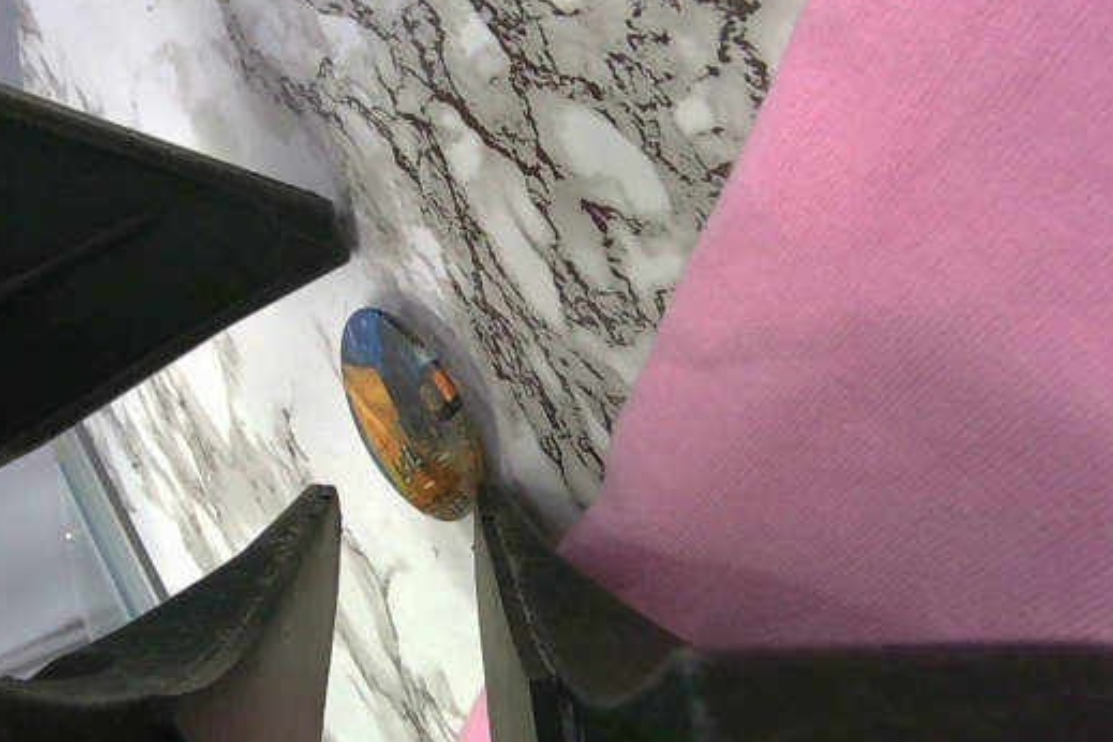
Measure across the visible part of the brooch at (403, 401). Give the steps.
Actual span: about 4.3 cm
Edge pixels: (358, 311), (461, 518)
Apparent span = sqrt((461 - 358)^2 + (518 - 311)^2) = 231 px
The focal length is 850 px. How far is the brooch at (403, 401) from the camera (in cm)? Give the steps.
Distance from the camera = focal length * actual span / apparent span = 850 * 4.3 / 231 = 15.8 cm
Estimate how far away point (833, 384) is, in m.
0.089
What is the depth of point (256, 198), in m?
0.151
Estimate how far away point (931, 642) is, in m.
0.087
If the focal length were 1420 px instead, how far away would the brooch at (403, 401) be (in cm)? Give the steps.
Distance from the camera = focal length * actual span / apparent span = 1420 * 4.3 / 231 = 26.4 cm
